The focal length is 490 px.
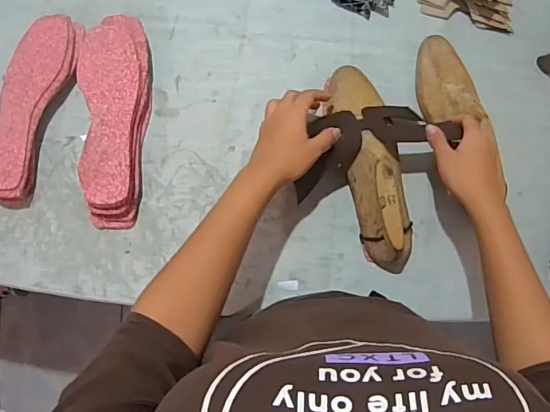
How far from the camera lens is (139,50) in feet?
1.95

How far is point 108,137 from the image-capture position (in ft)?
1.85

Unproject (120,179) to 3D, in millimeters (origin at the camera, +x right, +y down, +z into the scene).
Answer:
(-181, -29, 553)

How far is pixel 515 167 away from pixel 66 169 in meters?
0.59

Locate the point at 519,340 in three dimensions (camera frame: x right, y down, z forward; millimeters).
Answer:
(213, 123, 384)

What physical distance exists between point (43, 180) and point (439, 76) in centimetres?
53.0

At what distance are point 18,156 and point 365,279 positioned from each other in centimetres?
45.6

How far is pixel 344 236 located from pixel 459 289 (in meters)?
0.16

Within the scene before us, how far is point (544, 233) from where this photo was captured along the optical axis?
22.89 inches

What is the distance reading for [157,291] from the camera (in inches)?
15.57

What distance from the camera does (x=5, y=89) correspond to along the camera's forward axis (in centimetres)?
58.4

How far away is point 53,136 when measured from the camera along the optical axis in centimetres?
60.4

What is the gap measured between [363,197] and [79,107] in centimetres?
38.5

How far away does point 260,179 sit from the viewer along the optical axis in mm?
474

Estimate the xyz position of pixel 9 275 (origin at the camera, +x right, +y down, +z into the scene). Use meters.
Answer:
(-0.350, 0.095, 0.573)

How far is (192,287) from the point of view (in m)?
0.40

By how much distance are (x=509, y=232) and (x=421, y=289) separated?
154 mm

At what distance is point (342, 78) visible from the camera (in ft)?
1.93
